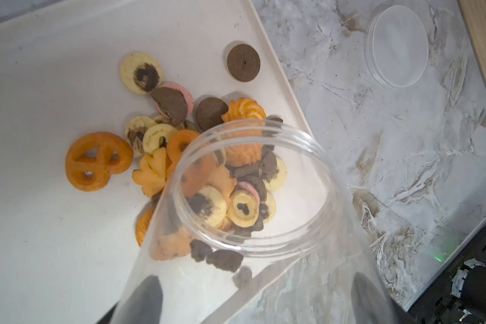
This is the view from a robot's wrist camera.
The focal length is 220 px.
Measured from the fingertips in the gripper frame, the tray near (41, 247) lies 6.2 inches to the left, 1.6 inches down and 2.2 inches forward.
